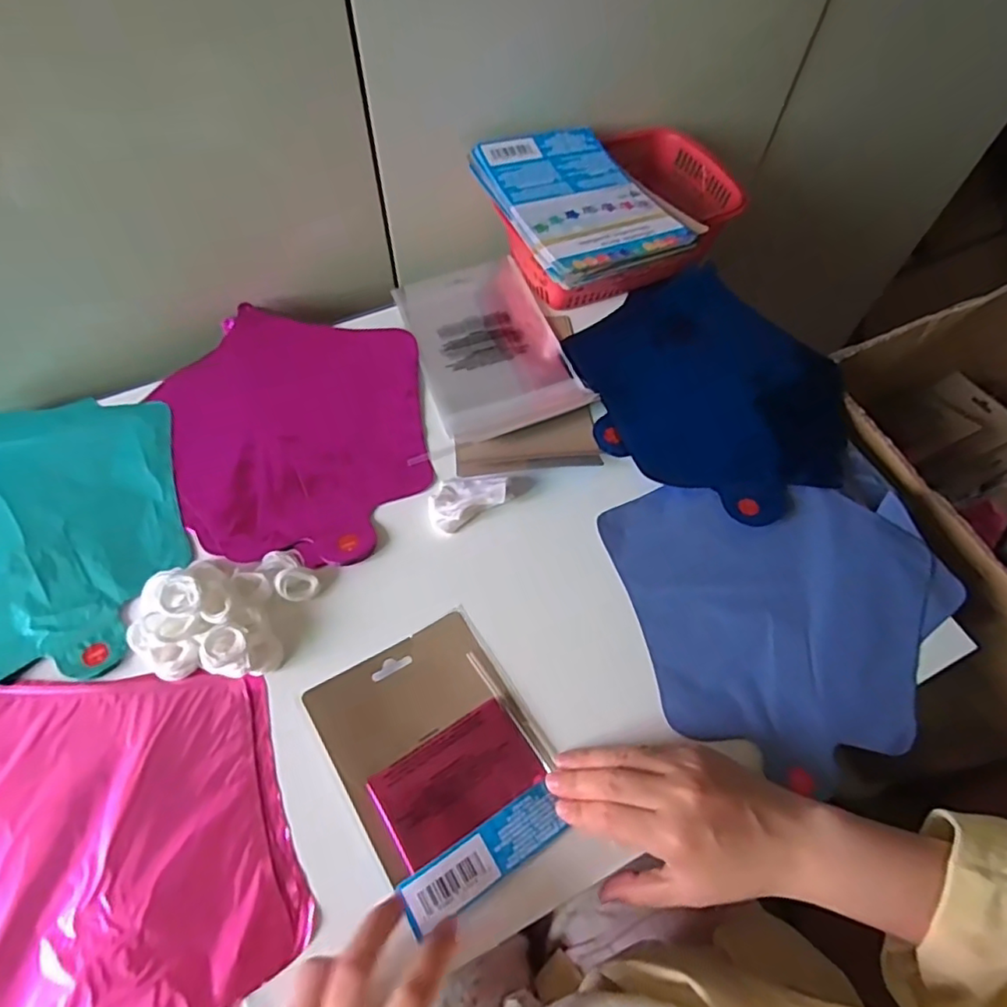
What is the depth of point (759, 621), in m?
0.413
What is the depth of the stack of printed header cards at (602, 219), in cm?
48.4
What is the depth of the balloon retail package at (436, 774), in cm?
36.2
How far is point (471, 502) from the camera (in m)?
0.441
